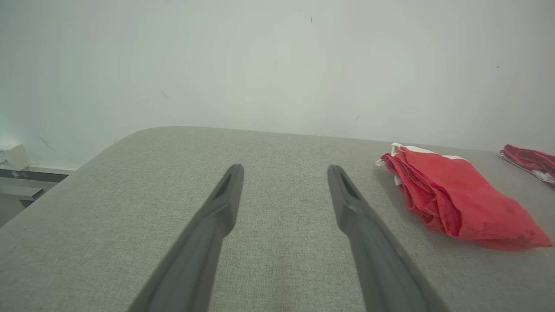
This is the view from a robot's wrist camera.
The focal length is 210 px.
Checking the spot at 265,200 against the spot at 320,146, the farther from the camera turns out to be the spot at 320,146.
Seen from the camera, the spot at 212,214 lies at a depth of 0.078 m.
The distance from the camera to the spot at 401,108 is 0.644 m.
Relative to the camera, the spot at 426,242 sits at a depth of 0.237 m.
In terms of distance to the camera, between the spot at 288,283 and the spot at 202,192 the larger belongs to the spot at 202,192.
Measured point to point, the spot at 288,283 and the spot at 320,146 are 0.285 m apart.
